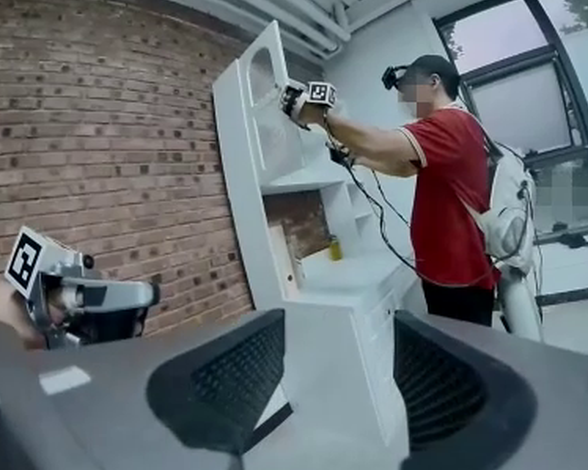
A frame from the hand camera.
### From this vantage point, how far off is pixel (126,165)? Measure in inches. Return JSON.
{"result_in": 36.5}

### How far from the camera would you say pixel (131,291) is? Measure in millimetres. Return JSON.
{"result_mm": 233}

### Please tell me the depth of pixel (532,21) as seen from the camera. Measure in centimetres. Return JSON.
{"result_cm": 84.3}

